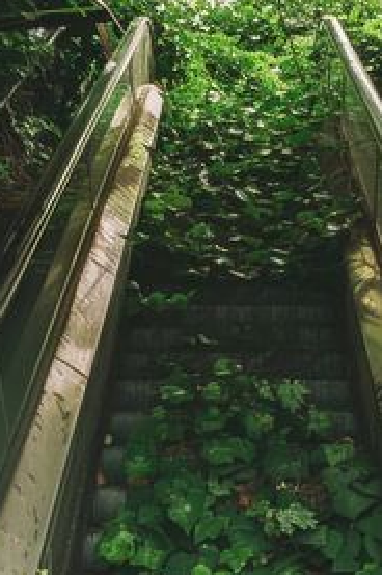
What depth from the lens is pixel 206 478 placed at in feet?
15.1

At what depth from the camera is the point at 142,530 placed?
4.22 m

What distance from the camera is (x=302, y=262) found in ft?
22.0

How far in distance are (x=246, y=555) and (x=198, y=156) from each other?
6.35 meters

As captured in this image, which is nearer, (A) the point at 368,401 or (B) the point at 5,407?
(B) the point at 5,407

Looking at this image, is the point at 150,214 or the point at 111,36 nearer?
the point at 150,214

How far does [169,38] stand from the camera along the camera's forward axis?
12.9 metres

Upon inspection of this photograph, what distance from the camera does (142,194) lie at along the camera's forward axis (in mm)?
7669

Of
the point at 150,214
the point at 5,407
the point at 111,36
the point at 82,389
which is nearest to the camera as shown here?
the point at 5,407

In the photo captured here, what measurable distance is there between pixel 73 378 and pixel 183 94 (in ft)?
25.3

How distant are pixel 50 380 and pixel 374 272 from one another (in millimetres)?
1857

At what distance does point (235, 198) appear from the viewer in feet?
28.0

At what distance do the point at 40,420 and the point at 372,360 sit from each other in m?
1.44

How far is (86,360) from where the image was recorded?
4942 mm

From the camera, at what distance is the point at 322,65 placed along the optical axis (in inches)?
421

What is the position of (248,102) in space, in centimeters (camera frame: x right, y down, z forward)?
(58, -186, 1186)

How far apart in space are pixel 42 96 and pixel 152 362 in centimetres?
468

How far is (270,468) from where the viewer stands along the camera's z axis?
4.55m

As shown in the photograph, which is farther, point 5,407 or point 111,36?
point 111,36

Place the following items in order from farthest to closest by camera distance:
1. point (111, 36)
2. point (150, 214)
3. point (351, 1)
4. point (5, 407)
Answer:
point (351, 1) → point (111, 36) → point (150, 214) → point (5, 407)

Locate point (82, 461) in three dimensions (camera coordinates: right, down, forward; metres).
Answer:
(-0.43, 0.68, 4.51)

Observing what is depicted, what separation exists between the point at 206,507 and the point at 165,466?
1.24 ft

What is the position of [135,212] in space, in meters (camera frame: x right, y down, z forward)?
(-0.34, -0.46, 7.18)
